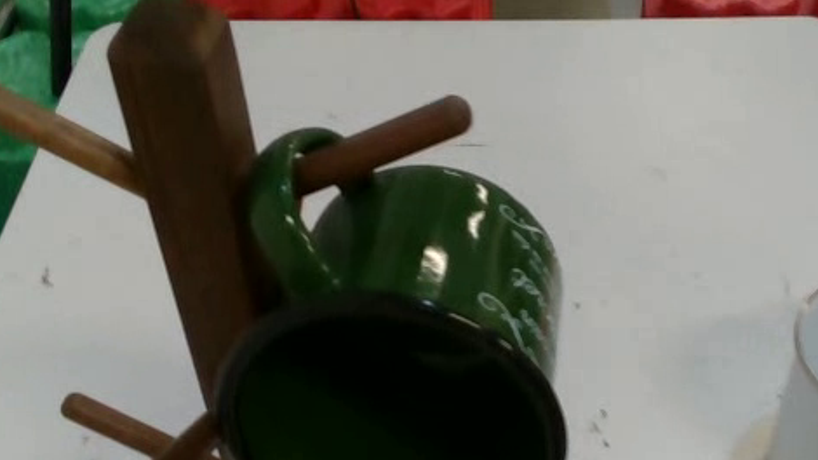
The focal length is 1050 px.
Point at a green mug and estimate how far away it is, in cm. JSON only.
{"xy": [390, 389], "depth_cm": 32.2}
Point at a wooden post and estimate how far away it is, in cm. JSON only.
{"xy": [173, 58], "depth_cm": 23.4}
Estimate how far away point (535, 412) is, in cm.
26.7
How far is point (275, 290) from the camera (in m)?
0.295
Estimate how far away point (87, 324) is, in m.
0.623
